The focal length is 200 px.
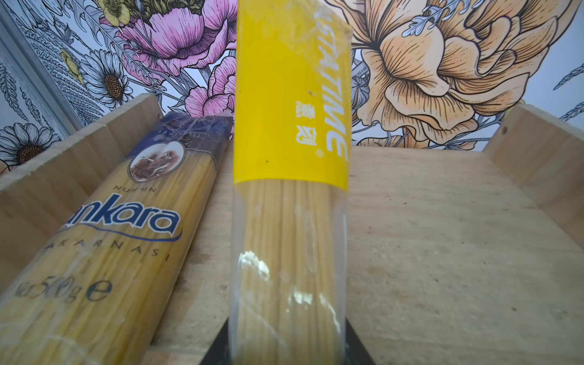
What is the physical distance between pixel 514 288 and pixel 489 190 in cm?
9.8

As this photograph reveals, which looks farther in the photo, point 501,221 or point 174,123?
point 174,123

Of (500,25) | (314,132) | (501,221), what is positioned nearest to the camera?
(314,132)

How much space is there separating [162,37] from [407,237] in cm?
47.1

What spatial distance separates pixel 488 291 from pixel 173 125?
0.942ft

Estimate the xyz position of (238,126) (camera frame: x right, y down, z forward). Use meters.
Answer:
(-0.021, -0.027, 0.090)

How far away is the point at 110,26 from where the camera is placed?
367 millimetres

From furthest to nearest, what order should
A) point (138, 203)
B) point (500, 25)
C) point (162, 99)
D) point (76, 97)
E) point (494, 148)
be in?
1. point (76, 97)
2. point (162, 99)
3. point (500, 25)
4. point (494, 148)
5. point (138, 203)

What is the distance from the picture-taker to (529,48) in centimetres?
27.4

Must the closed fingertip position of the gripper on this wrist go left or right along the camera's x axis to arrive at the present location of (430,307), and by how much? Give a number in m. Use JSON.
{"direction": "right", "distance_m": 0.086}

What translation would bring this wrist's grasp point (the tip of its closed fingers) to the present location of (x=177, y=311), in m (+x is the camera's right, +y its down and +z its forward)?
(-0.063, 0.014, 0.025)

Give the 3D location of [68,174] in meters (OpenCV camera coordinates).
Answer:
(-0.155, -0.013, 0.145)

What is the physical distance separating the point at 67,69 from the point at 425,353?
712 millimetres

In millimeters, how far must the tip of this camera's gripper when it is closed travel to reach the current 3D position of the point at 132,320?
72

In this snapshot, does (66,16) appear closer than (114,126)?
No

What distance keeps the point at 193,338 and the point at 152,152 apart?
0.143 meters

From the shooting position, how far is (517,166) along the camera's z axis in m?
0.195

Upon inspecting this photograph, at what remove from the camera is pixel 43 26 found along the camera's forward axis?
389mm

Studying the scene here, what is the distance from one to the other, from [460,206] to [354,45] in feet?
0.866

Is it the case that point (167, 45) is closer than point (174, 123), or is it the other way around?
point (174, 123)

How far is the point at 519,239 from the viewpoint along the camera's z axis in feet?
0.502

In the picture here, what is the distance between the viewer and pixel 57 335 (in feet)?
0.277

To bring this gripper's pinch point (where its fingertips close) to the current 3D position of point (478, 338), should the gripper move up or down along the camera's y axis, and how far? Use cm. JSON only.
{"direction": "down", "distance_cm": 2.2}

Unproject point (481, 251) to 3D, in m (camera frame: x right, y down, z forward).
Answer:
(0.141, 0.039, 0.147)

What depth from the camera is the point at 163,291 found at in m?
0.115

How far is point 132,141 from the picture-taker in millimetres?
196

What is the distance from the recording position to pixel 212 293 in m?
0.127
